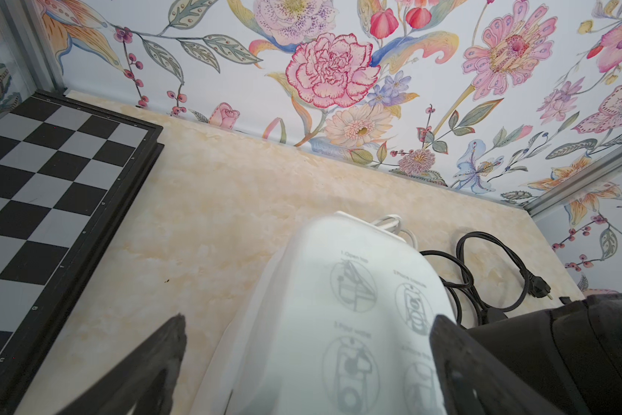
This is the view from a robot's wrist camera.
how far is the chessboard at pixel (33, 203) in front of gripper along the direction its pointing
16.2 cm
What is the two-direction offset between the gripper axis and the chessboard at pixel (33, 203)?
28.5 cm to the left, 4.1 cm down
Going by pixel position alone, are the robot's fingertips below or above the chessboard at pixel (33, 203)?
below
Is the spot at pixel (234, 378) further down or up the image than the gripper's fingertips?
down
